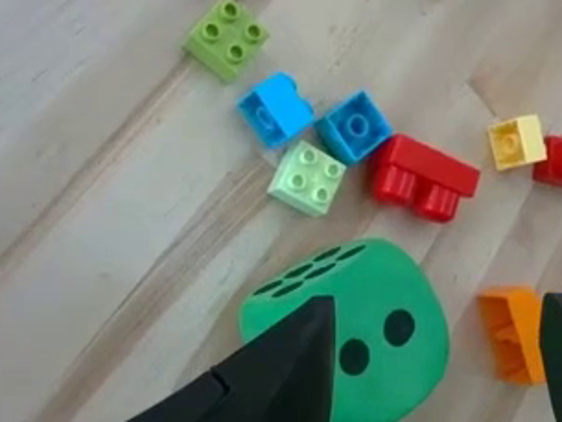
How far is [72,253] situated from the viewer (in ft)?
1.023

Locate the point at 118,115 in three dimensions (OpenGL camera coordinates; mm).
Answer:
(-80, 49, -325)

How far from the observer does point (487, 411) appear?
38.3 centimetres

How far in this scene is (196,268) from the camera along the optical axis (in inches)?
12.99

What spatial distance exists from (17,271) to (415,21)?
10.94 inches

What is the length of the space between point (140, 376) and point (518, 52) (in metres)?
0.336

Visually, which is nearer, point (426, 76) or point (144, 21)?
point (144, 21)

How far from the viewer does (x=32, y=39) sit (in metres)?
0.315

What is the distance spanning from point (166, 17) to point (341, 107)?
10.6 cm

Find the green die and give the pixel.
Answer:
(347,336)

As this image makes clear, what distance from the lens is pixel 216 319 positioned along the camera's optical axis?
1.084 feet

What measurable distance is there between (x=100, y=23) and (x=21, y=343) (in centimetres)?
16.2

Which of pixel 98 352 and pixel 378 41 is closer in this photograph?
pixel 98 352

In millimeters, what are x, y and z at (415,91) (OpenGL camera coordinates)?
(90, 80, -388)

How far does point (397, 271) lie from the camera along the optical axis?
0.285 m

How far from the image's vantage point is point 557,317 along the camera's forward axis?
91 millimetres

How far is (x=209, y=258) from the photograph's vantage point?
1.091ft

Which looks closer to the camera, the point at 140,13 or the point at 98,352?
the point at 98,352
